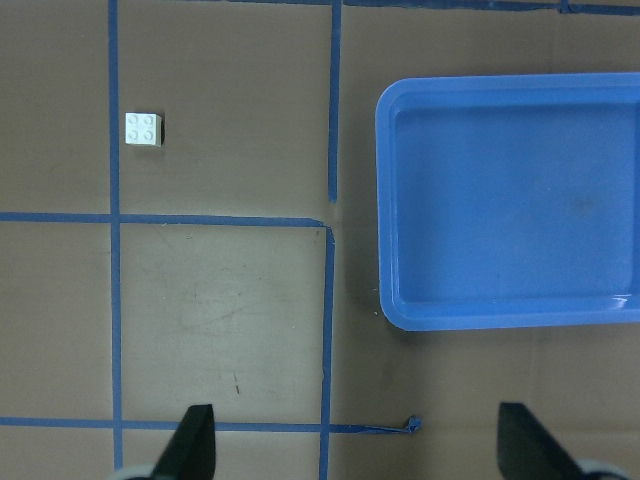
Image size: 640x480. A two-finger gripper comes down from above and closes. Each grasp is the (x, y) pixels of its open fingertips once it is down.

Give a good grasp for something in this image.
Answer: [[121, 130], [169, 131]]

